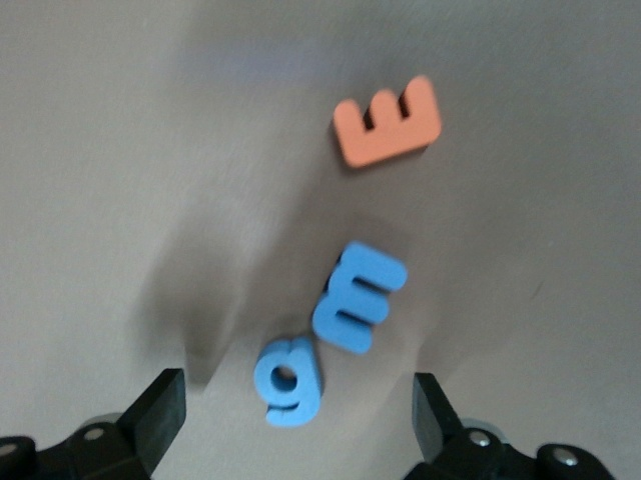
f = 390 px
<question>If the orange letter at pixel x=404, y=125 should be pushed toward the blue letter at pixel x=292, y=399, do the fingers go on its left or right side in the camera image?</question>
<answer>right</answer>
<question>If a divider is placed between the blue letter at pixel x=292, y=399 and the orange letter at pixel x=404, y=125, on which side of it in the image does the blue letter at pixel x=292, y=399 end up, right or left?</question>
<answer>left</answer>
